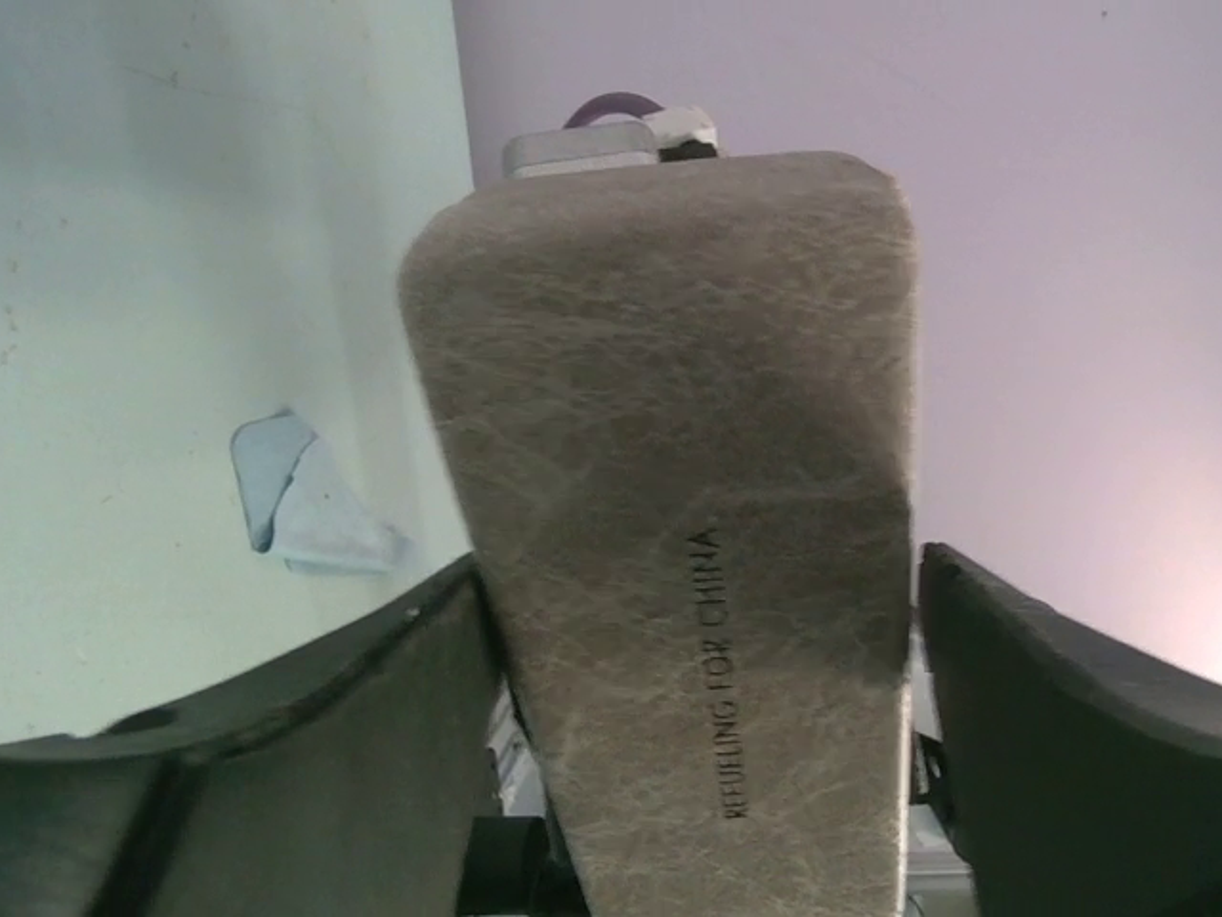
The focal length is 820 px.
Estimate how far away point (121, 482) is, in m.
0.312
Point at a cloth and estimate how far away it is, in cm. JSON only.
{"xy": [304, 501], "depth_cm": 42.9}
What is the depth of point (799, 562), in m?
0.121
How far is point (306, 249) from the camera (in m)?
0.451
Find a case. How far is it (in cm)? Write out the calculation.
Location: (673, 440)
Opposite edges: (461, 505), (911, 505)
Size in pixels = 911 - 461 = 450 px
Physical size: about 6.3 cm
Distance = focal length * physical size / size in pixels = 820 * 6.3 / 450 = 11.5 cm
